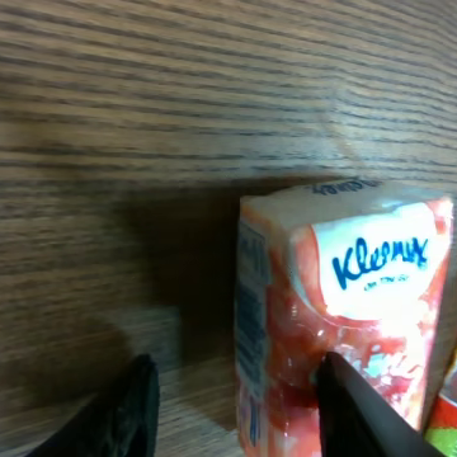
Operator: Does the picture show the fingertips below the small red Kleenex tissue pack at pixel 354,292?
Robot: Yes.
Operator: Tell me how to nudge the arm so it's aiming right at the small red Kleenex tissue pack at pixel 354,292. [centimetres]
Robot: For the TCP to aim directly at the small red Kleenex tissue pack at pixel 354,292, the required in-plane correction is 2.5cm to the right and 2.2cm up.
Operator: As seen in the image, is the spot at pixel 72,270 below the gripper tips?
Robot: No.
